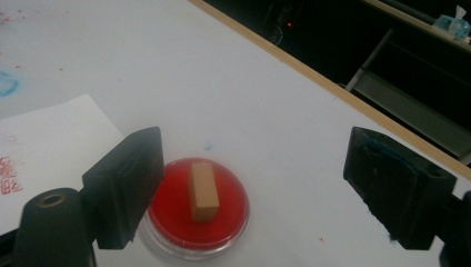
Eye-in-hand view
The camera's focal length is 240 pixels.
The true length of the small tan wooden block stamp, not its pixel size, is 40 millimeters.
